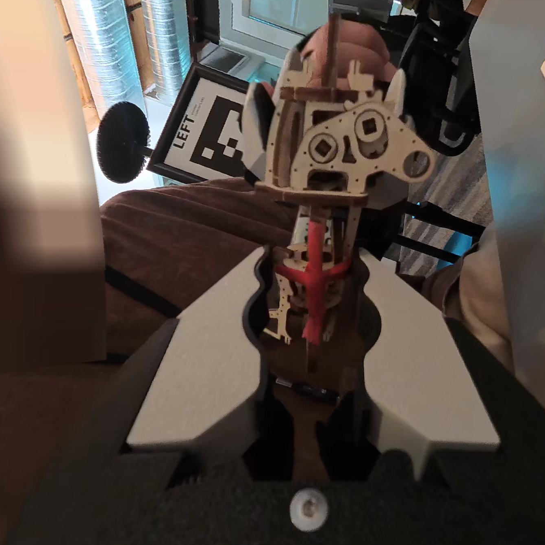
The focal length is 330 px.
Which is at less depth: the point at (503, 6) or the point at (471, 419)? The point at (471, 419)
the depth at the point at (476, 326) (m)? 0.252 meters
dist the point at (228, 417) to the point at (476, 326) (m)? 0.258 meters
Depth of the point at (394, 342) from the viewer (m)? 0.081 meters
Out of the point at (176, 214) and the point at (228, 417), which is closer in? The point at (228, 417)
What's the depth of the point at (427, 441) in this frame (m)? 0.058 meters
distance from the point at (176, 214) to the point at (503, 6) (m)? 0.510 meters
